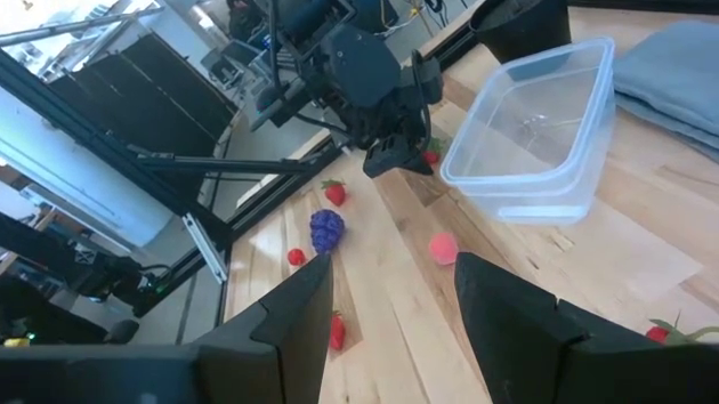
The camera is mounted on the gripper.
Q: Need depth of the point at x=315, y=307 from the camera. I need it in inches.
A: ~3.1 in.
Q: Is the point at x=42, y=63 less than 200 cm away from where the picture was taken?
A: No.
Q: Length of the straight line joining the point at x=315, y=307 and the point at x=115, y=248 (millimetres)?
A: ~4627 mm.
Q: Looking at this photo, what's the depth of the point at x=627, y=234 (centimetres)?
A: ~29.3 cm.
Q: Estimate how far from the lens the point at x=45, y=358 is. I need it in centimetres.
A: ~3.5 cm.
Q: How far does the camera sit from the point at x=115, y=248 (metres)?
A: ~3.900 m.
